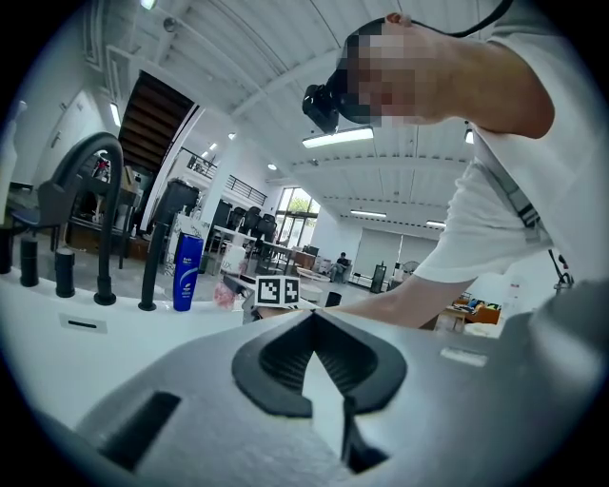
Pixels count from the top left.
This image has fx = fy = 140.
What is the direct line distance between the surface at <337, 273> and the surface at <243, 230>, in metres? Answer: The distance separating the surface at <337, 273> and the surface at <243, 230> is roughly 3.67 meters.
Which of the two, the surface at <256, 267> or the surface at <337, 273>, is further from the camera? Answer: Between the surface at <256, 267> and the surface at <337, 273>, the object deeper in the scene is the surface at <337, 273>.
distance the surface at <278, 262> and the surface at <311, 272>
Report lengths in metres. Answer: The distance from the surface at <278, 262> to the surface at <311, 272> is 1.38 meters.
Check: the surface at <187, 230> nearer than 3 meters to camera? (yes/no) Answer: yes
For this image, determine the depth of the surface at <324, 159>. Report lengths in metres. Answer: Relative to the camera, the surface at <324, 159> sits at a depth of 2.99 meters.
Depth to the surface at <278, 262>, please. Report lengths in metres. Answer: The surface at <278, 262> has a depth from the camera of 3.68 meters.
